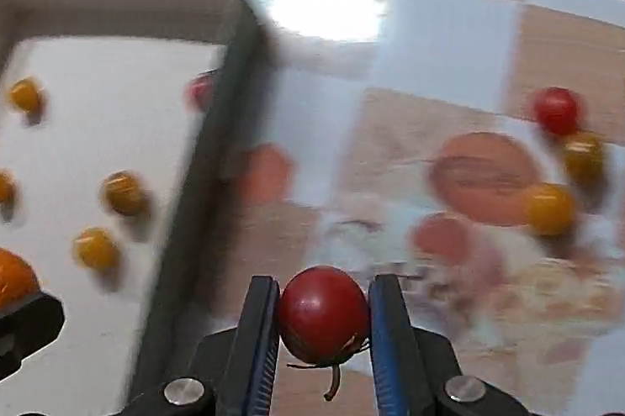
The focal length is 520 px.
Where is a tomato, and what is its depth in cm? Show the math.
Location: (324, 313)
Endpoints: (317, 266), (330, 366)
Size in the image = √((330 − 317)² + (366 − 266)²) = 101 px
Real size ≈ 2.4 cm
Distance from the camera = focal length × real size / size in the image = 520 × 2.4 / 101 = 12.4 cm
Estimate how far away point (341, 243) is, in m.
0.230
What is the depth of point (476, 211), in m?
0.219
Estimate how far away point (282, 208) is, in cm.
24.2
